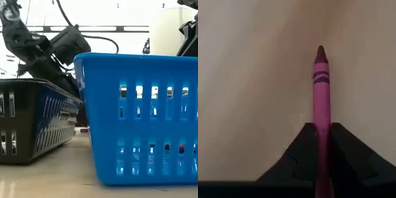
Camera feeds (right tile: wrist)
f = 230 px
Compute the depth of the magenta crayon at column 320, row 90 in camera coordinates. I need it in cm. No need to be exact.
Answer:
11
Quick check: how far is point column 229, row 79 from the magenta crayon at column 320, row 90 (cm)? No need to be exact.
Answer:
5
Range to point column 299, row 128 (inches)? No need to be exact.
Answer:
4
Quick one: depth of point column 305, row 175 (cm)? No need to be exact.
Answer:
6
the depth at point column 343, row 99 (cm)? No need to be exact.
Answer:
12
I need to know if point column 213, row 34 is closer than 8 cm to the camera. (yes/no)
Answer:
No
